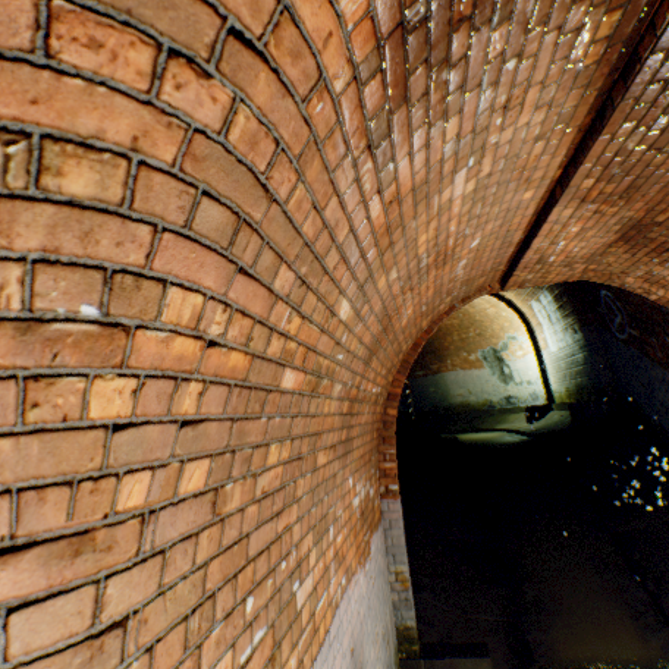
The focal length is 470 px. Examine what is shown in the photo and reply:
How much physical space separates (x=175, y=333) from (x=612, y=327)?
10.2 meters

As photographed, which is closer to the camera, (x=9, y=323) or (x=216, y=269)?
(x=9, y=323)

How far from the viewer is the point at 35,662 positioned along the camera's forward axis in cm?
81

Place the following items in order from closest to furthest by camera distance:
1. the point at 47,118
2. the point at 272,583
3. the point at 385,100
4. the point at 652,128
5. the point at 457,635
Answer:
the point at 47,118
the point at 385,100
the point at 272,583
the point at 652,128
the point at 457,635

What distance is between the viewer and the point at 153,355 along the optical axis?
0.91m

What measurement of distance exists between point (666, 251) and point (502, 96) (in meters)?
3.80

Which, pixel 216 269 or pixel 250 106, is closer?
pixel 250 106

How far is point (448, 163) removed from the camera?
2.12m

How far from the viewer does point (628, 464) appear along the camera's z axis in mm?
8643

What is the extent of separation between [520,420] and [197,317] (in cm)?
1705

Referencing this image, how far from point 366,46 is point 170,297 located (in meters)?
0.75

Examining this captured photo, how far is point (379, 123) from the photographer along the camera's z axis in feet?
4.52

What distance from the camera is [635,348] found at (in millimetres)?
8616

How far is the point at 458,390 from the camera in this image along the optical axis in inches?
772

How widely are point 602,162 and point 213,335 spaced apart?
2781 mm

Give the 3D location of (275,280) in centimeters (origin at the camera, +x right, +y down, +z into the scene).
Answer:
(-17, -16, 131)

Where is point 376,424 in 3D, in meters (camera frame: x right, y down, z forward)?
(0.46, 0.98, 5.43)

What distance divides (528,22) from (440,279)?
8.88 ft

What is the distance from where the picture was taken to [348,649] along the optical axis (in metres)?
3.12

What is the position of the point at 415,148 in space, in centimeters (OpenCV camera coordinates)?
(31, -72, 174)

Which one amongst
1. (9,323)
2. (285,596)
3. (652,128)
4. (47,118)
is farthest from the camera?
(652,128)

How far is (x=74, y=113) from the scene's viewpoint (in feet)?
2.19

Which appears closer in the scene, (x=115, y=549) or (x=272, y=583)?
(x=115, y=549)
